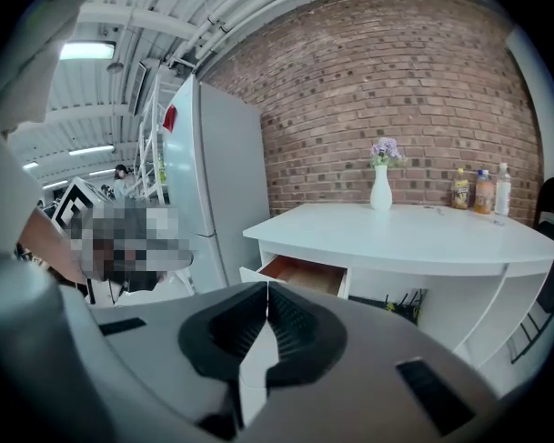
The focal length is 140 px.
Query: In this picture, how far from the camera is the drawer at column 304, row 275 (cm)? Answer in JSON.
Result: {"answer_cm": 59.4}
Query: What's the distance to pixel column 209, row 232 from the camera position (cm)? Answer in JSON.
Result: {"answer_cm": 62.0}
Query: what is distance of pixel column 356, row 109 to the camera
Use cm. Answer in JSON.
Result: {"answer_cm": 59.1}
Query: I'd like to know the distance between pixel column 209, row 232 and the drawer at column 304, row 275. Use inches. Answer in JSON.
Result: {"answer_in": 19.1}
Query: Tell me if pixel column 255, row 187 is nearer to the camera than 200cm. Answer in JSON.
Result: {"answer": true}
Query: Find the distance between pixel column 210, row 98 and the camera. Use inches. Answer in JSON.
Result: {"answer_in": 20.4}
